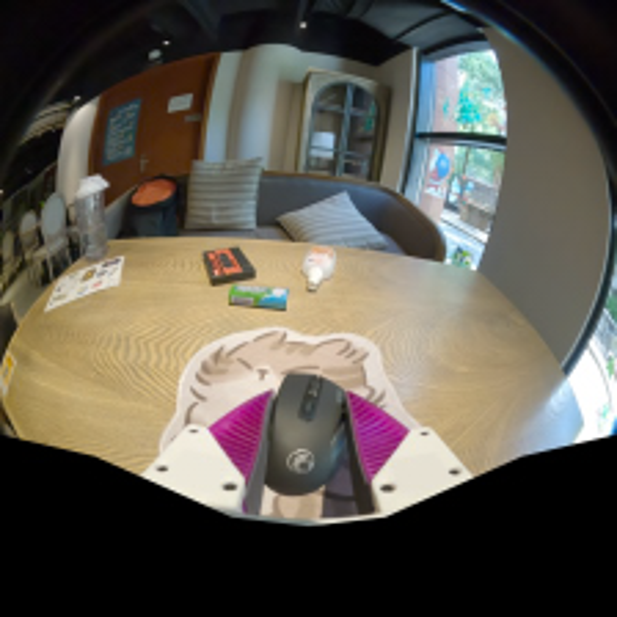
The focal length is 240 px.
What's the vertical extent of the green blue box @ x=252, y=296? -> 0.9 inches
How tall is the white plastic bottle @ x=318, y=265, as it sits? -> 1.0 inches
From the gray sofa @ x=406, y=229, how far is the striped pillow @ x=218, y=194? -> 42.4 inches
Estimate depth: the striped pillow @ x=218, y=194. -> 46.5 inches
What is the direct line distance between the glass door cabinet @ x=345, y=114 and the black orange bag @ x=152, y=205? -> 75.4 inches
